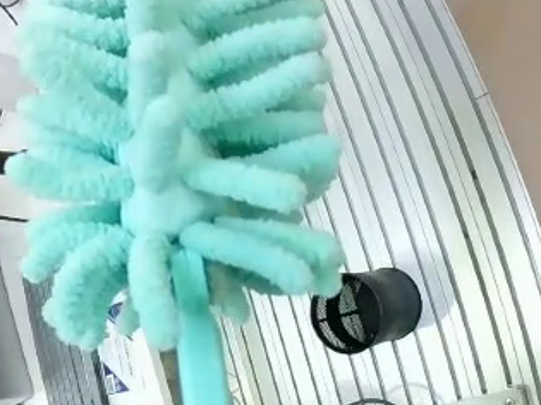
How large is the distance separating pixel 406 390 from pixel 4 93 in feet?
1.944

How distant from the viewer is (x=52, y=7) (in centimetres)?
15.5

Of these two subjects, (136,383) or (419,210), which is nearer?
(419,210)

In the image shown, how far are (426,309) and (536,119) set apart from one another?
0.274 metres

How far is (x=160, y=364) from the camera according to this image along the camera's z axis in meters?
0.757

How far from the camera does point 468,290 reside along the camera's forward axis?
0.627 m

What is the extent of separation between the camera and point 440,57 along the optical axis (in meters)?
0.654

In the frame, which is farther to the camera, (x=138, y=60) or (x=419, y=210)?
(x=419, y=210)

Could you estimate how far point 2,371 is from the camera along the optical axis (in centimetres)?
86.6

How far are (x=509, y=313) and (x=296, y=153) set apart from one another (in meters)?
0.527

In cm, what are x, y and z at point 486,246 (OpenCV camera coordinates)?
(22.5, 4.1, 61.7)

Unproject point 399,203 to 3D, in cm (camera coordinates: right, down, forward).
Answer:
(14.4, -0.1, 68.2)

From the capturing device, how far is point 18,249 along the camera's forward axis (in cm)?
95.1

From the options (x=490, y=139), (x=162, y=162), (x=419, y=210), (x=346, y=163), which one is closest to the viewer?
(x=162, y=162)

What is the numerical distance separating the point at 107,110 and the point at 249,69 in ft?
0.116

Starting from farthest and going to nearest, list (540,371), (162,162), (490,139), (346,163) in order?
(346,163)
(490,139)
(540,371)
(162,162)

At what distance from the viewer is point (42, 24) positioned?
0.497 ft

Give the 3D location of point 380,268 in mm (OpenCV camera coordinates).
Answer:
(124, 72, 685)

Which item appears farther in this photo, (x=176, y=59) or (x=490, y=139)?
(x=490, y=139)

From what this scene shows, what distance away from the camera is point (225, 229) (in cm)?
13.9

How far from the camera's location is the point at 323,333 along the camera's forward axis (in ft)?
2.056

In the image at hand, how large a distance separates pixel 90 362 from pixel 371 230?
17.25 inches
